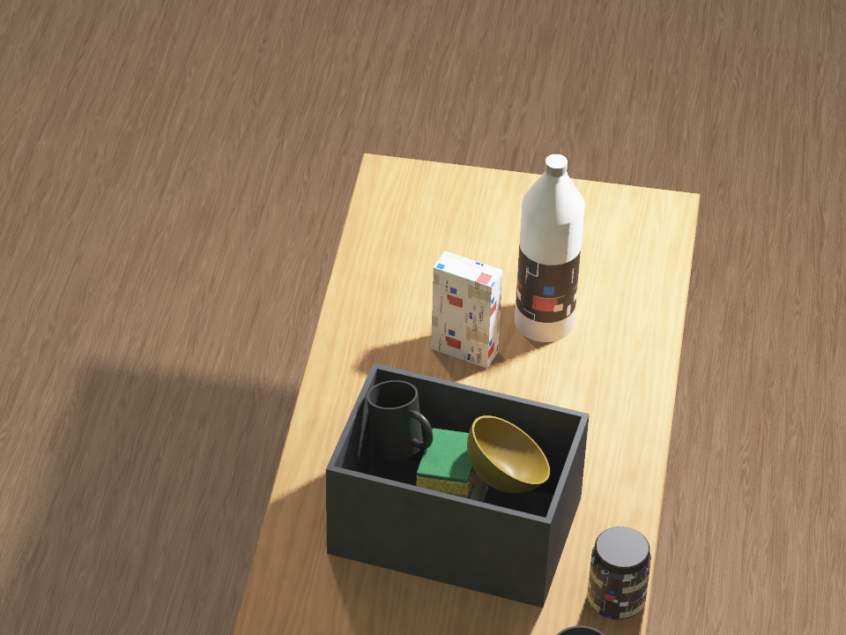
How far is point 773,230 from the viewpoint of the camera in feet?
16.155

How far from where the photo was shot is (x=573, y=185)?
345.8 centimetres

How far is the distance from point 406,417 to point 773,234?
71.88 inches

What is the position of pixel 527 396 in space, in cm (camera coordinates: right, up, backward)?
(14.9, -11.2, -353.8)

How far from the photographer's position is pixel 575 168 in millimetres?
5045

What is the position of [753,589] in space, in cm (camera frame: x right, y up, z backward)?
(57.0, -46.8, -427.9)

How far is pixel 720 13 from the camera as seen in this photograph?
541.3cm

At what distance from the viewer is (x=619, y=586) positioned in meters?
3.201

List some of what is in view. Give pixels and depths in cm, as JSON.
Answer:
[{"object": "box", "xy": [466, 309], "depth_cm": 351.1}, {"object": "bowl", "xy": [506, 456], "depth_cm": 329.6}]

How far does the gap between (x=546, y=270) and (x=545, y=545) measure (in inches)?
19.27

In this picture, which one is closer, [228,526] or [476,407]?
[476,407]

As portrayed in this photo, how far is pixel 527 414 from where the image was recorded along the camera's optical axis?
10.859 feet

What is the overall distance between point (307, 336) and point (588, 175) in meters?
0.724

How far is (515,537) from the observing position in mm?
3187

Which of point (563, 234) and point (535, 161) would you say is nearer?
point (563, 234)

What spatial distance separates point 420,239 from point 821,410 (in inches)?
44.80

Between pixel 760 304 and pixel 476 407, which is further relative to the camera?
pixel 760 304

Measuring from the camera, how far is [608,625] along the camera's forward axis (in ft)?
10.661
